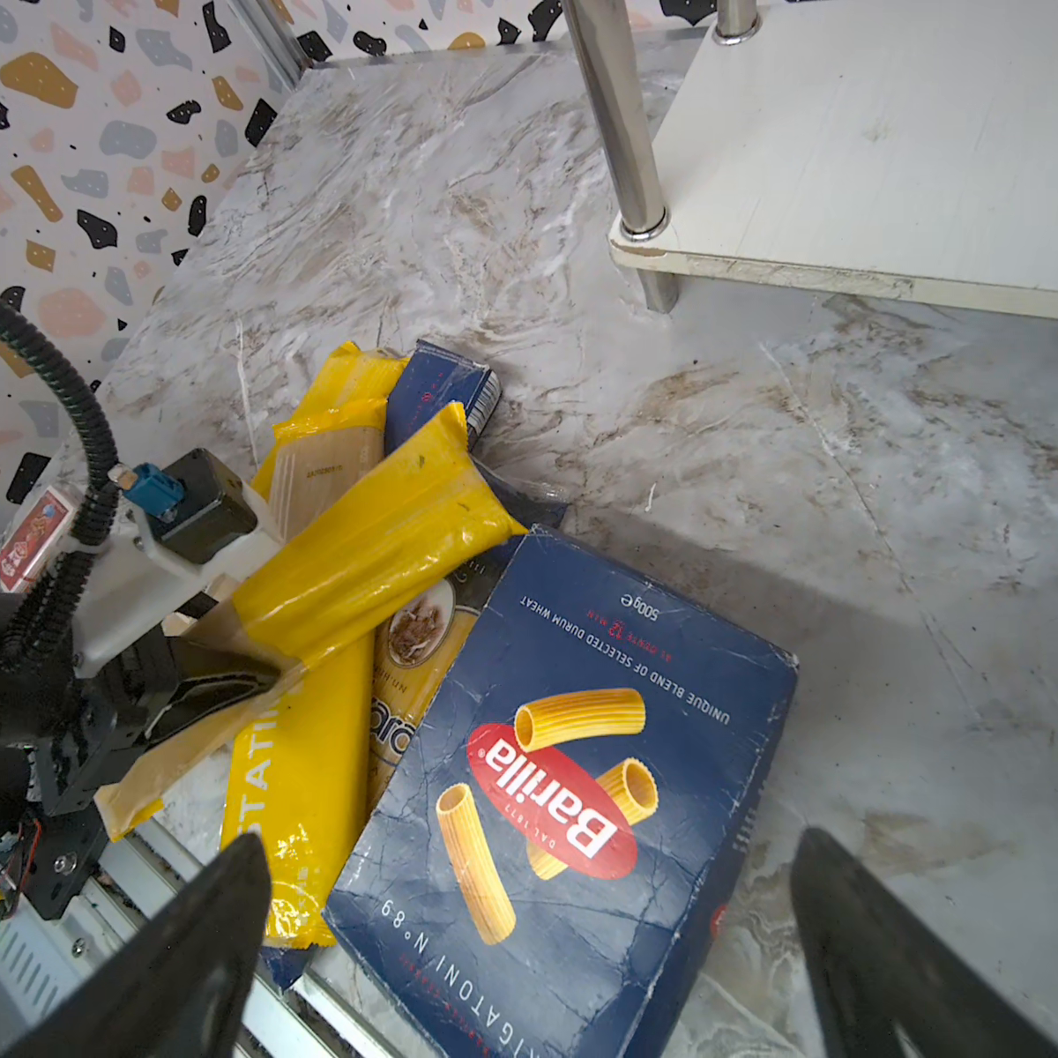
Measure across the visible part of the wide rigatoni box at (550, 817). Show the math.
Actual size ≈ 14.7 cm
Opposite edges: (412, 745), (721, 907)
Size in pixels = √((721 - 412)² + (907 - 745)²) = 349 px
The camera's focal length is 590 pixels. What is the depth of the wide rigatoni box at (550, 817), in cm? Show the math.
Depth = focal length · actual size / size in pixels = 590 · 14.7 / 349 = 24.9 cm
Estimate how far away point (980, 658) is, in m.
0.277
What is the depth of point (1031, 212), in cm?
27.9
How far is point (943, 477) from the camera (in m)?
0.311
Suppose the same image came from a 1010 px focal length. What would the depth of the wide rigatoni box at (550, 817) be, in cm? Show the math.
Depth = focal length · actual size / size in pixels = 1010 · 14.7 / 349 = 42.5 cm
